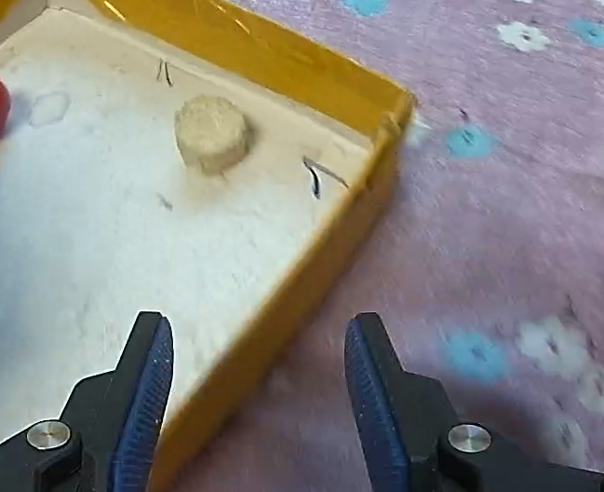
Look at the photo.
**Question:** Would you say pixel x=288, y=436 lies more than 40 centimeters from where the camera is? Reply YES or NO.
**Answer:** NO

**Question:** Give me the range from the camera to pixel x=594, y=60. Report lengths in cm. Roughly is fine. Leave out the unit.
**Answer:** 25

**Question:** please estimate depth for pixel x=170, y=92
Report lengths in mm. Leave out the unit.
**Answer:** 248

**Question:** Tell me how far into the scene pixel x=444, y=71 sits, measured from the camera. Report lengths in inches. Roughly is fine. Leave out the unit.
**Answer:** 10

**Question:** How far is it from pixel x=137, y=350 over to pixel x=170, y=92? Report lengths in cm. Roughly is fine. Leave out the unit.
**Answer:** 17

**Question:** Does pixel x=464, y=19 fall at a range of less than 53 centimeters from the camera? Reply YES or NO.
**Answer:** YES

